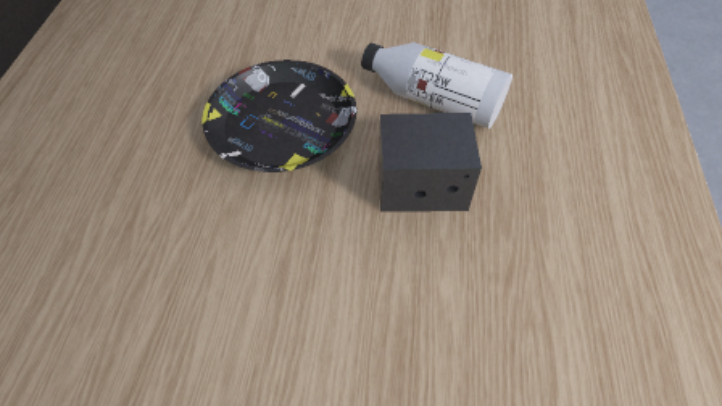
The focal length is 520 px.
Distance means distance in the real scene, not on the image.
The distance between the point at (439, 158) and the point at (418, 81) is 5 inches.
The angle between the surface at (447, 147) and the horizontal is 0°.
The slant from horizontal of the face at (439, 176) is 88°.
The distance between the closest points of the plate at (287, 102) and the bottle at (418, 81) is 1 inch.
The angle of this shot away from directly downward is 34°.
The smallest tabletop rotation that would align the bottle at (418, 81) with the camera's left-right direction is 29°.
